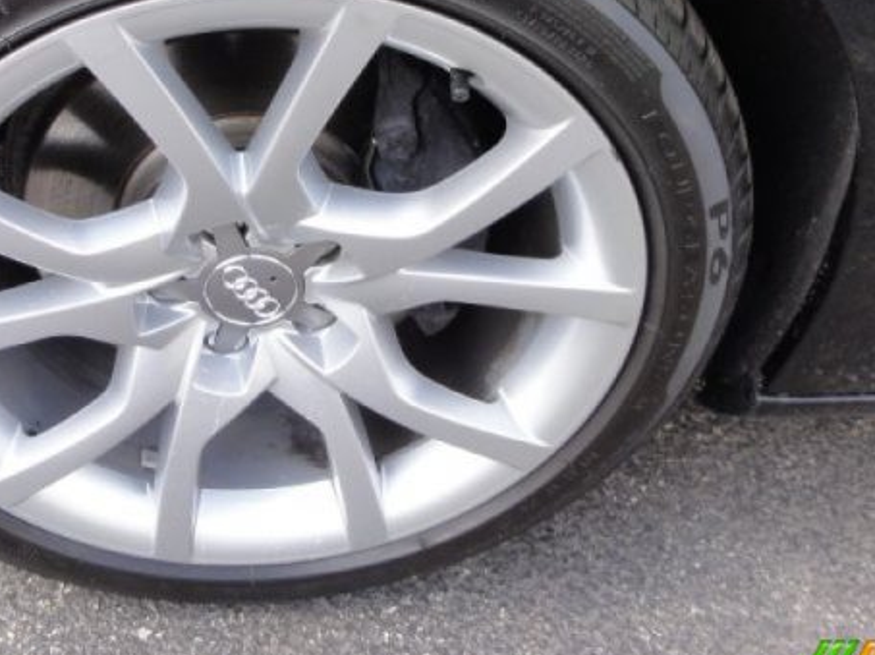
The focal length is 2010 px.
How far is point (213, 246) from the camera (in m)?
1.317
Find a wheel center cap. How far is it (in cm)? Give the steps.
Location: (252, 290)
Opposite edges: (203, 292), (298, 286)
Apparent span = sqrt((298 - 203)**2 + (292 - 286)**2) = 95 px
Physical span ~ 6.3 cm
Distance from the camera = focal length * physical span / apparent span = 2010 * 6.3 / 95 = 133.3 cm
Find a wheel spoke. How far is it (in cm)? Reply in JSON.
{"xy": [12, 323], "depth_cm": 133.9}
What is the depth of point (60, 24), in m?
1.217
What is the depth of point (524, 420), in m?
1.400
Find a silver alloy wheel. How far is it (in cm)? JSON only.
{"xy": [250, 294], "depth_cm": 133.7}
